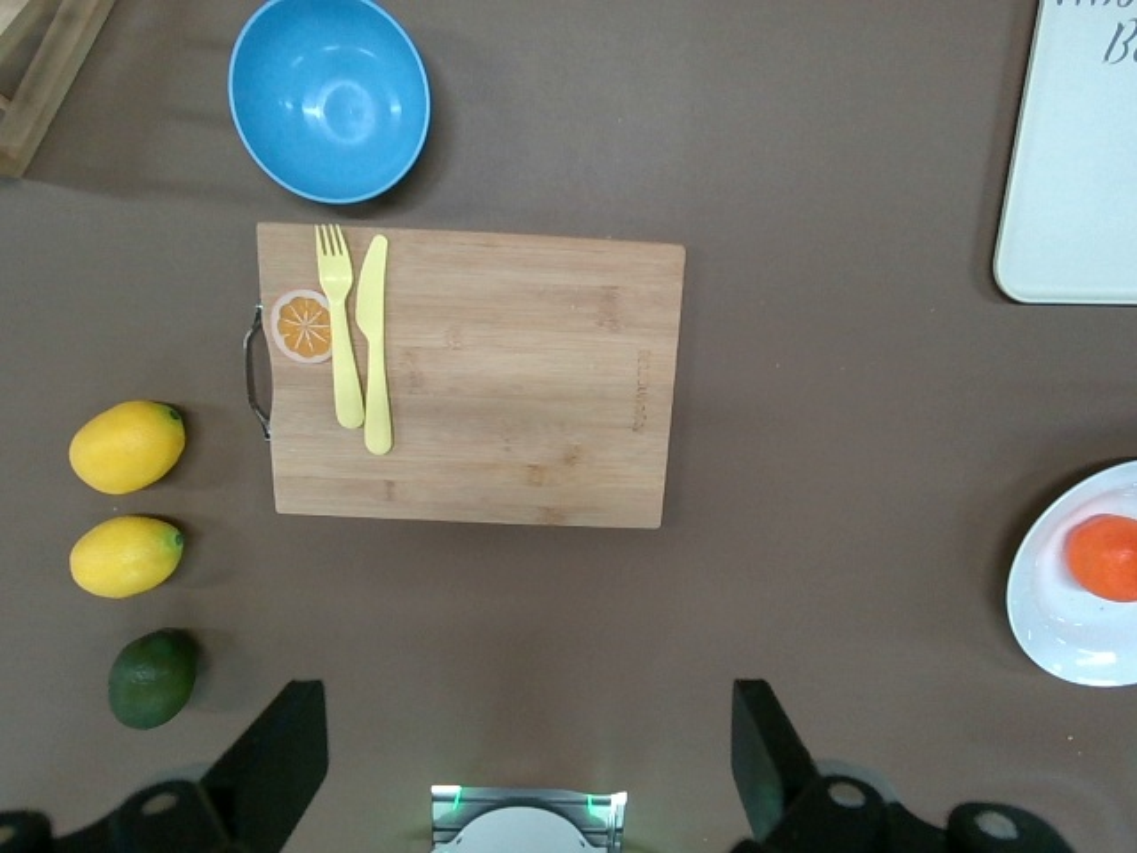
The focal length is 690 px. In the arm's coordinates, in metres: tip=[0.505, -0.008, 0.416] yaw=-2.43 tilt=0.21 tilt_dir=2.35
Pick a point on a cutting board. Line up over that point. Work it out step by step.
Cutting board: pixel (530, 345)
Going straight down, the gripper lands at: (552, 359)
Offset right in the image ≈ -0.017 m
Offset up in the image ≈ 0.012 m
Image right, in the arm's axes = (cos(yaw), sin(yaw)) = (cos(-2.43), sin(-2.43)) = (-0.757, -0.653)
Image up, in the arm's axes = (-sin(yaw), cos(yaw)) = (0.653, -0.757)
Move = offset right × image right + offset up × image up = -0.017 × (-0.757, -0.653) + 0.012 × (0.653, -0.757) = (0.021, 0.002) m
New position = tip + move = (0.505, -0.008) + (0.021, 0.002) = (0.526, -0.006) m
Distance to move = √(0.021² + 0.002²) = 0.021 m
Lined up to begin with (within 0.02 m)? 0.021 ≥ 0.02, so no
